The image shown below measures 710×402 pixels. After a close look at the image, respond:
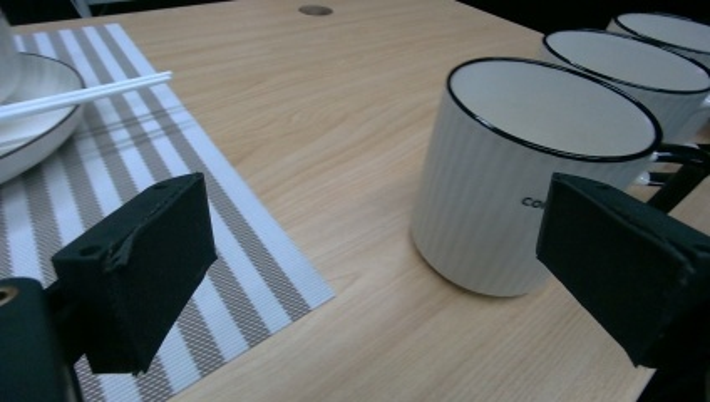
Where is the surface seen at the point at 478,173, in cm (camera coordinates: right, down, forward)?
(5.7, -1.2, 16.5)

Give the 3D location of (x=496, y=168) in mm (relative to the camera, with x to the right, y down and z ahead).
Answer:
(62, -14, 158)

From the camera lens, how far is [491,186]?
163 mm

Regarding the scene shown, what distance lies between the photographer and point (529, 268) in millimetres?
188

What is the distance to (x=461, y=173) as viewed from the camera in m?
0.172

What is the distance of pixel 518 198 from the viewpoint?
16.0cm

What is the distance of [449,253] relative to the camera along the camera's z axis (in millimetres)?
198

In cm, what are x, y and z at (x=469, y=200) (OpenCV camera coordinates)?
(5.6, 0.0, 17.4)

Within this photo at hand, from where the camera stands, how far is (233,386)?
159mm

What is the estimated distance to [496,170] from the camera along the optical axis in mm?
158

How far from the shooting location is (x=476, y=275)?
196 mm

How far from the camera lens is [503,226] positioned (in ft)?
0.565
